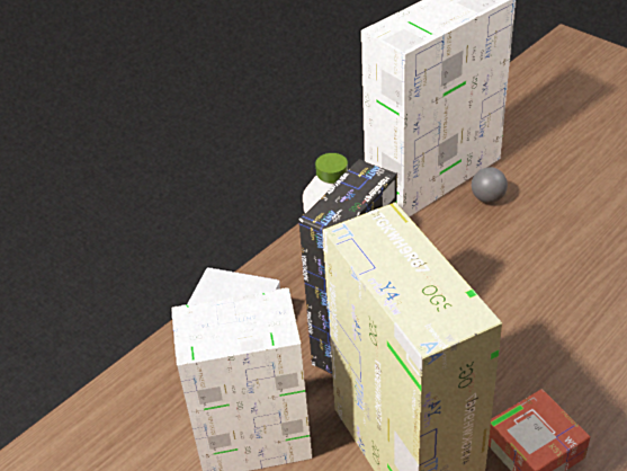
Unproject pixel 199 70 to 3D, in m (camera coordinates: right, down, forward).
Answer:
(-0.284, -0.413, 2.382)

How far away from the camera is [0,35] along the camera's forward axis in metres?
2.557

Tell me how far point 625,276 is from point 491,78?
25.1 centimetres

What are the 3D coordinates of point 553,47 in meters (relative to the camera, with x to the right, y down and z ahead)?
(0.326, -0.255, 1.269)

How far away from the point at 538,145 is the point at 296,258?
0.336 meters

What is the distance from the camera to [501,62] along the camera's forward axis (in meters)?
0.998

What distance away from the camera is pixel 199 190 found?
6.671 ft

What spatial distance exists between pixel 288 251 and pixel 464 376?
39.2cm

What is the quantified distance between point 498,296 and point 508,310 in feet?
0.066

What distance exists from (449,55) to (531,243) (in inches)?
8.60

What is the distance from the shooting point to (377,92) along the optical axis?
3.116 feet

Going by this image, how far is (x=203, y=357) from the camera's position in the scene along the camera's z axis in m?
0.705

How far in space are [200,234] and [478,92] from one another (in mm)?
1026

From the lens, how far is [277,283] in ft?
2.972

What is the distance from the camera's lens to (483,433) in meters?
0.702

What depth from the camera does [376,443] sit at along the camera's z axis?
0.765 meters

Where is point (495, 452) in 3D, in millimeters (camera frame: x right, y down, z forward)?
(156, 185, 801)

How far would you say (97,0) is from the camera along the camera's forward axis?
2673 mm
